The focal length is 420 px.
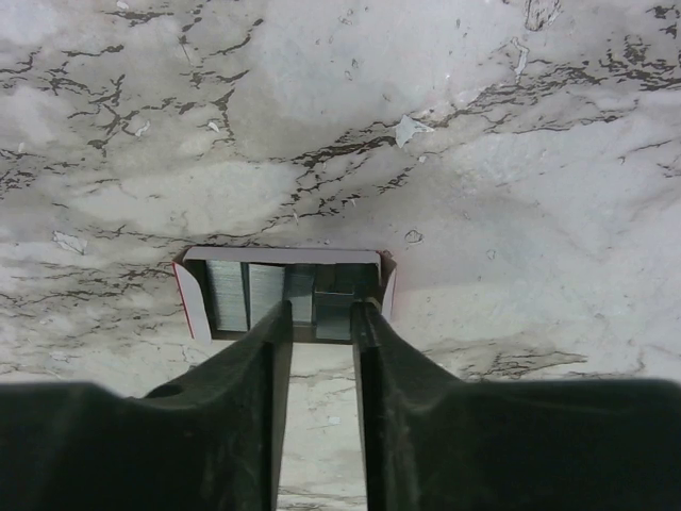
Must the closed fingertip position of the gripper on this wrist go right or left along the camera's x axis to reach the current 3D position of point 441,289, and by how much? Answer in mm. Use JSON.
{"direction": "right", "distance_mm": 43}

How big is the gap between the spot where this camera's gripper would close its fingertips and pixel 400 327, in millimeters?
37

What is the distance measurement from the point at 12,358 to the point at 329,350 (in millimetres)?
144

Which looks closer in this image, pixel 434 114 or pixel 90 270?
pixel 434 114

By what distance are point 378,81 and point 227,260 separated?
0.243 ft

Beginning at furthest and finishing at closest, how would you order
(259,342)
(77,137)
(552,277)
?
1. (552,277)
2. (77,137)
3. (259,342)

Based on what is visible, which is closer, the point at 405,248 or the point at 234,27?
the point at 234,27

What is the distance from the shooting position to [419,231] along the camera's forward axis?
0.141 m

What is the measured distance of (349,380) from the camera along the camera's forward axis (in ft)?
0.623

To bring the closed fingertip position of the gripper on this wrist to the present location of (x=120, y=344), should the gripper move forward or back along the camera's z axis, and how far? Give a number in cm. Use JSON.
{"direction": "forward", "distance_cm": 3.0}

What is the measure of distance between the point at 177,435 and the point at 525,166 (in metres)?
0.119

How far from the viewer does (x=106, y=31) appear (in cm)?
10.7

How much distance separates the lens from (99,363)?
0.187 m

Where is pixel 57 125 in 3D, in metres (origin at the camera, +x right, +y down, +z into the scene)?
(-0.084, -0.039, 0.122)

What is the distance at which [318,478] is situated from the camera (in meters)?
0.246

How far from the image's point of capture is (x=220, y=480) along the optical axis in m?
0.061

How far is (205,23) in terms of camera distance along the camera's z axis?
0.346ft

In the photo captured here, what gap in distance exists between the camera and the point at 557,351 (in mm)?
175

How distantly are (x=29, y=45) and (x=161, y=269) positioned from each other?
0.252 feet

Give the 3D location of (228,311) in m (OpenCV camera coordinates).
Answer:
(-0.042, 0.020, 0.154)

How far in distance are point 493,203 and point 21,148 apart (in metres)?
0.147

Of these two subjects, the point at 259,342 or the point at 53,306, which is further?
the point at 53,306

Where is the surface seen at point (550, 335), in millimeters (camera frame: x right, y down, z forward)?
(85, 32, 170)

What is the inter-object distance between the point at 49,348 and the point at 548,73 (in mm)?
216

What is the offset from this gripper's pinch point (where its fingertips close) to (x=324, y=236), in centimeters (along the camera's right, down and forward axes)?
(0.0, -2.5, -0.6)

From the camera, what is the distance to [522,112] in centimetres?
11.7

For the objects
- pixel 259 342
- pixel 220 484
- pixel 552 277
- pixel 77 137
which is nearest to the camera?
pixel 220 484
